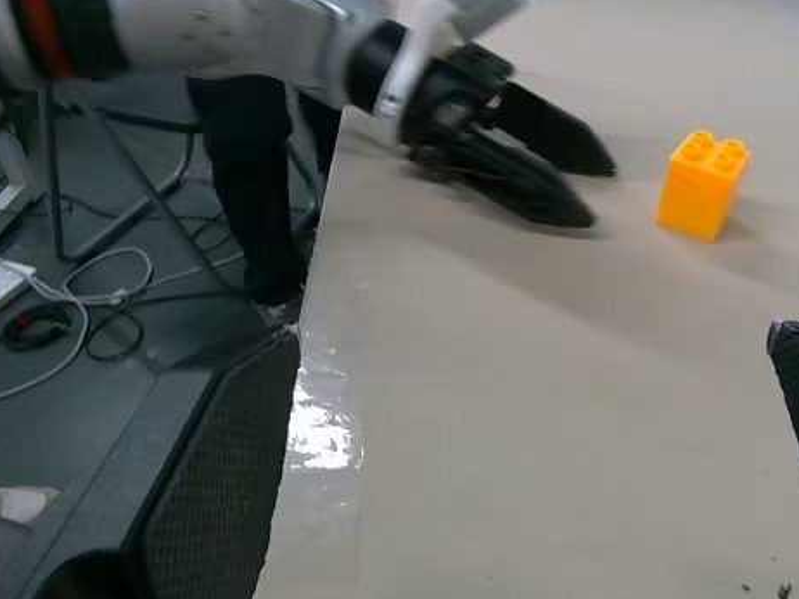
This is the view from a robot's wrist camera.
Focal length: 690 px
The yellow-orange cube located at (704, 167) width? Answer in a sentence.

The yellow-orange cube located at (704, 167) has a width of 3 centimetres.

Please tell me the depth of the yellow-orange cube located at (704, 167) as seen from the camera. Answer in a sentence.

The distance from the camera to the yellow-orange cube located at (704, 167) is 31 centimetres.

How big is the yellow-orange cube located at (704, 167) along its longest side? Answer in a sentence.

The maximum extent of the yellow-orange cube located at (704, 167) is roughly 5 centimetres.

